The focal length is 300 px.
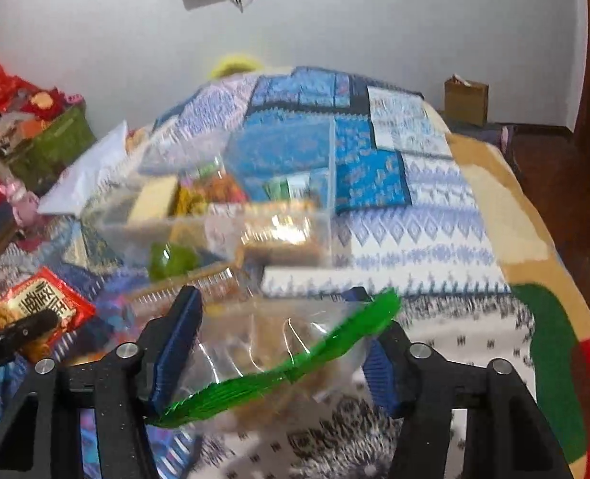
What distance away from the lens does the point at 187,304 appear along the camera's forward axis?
0.319 ft

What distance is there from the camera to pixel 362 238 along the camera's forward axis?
0.942 feet

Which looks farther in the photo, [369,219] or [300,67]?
[300,67]

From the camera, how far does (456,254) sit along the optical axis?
0.240 meters

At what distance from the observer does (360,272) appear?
257 millimetres

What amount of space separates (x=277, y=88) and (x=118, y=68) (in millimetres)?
1285

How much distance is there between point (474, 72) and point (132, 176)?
64.00 inches

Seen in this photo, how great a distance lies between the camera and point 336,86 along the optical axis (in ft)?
1.771

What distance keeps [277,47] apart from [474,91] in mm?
920

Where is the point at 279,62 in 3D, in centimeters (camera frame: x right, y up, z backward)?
(-6.1, 84.4, -124.0)

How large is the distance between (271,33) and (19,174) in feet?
5.254

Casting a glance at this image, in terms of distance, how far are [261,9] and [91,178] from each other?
3.371 feet

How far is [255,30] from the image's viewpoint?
1115mm

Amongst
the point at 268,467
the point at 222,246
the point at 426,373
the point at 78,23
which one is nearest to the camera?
the point at 426,373

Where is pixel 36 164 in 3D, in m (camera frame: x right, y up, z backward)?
(-1.379, 0.382, -1.101)

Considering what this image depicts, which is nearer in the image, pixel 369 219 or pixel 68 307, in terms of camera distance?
pixel 68 307

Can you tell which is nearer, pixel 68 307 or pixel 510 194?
pixel 68 307

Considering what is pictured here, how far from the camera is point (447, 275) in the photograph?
0.224 meters

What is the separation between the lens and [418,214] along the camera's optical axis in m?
0.285

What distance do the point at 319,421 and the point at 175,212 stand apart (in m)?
0.243

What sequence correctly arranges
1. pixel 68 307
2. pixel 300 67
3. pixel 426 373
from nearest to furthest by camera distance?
pixel 426 373 < pixel 68 307 < pixel 300 67

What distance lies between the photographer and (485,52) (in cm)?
107.2

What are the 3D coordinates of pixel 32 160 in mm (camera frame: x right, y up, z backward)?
(-1391, 405, -1075)
